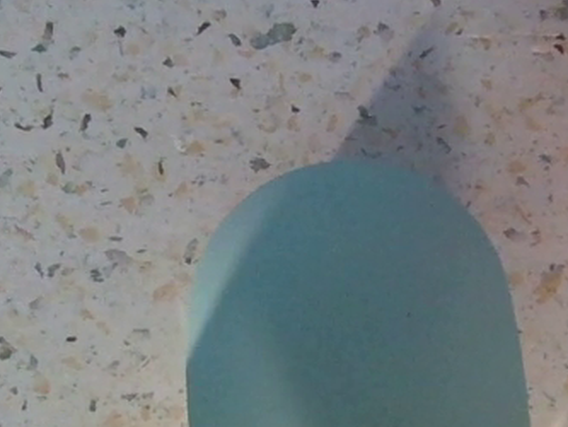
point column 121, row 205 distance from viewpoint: 4.4 in
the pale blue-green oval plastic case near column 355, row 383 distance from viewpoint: 3.0 in
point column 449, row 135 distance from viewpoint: 4.2 in
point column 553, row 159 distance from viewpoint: 4.0 in
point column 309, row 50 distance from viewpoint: 4.4 in
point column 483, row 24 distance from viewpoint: 4.2 in
